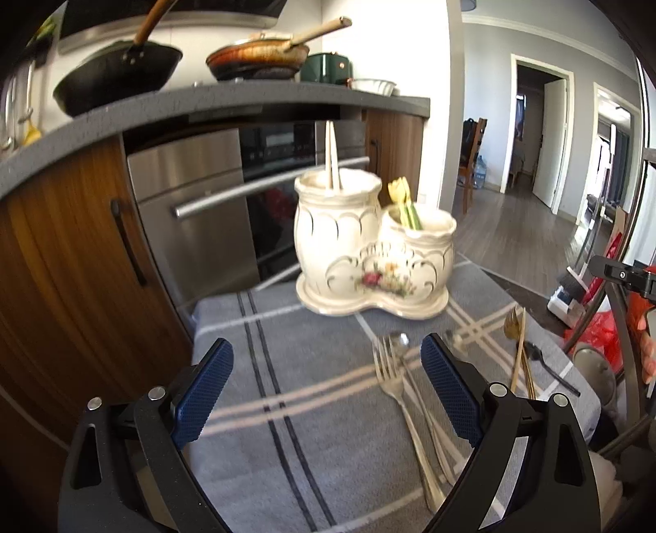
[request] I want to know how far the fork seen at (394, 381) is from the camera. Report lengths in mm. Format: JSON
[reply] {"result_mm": 218}
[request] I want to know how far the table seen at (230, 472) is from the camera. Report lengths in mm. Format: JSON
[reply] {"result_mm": 141}
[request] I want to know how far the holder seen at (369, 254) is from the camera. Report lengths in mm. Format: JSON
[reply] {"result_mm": 233}
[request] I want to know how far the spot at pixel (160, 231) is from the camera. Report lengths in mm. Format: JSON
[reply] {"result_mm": 336}
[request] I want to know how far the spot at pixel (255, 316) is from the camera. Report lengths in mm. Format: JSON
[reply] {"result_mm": 293}
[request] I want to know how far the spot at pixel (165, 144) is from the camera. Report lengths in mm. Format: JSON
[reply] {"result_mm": 287}
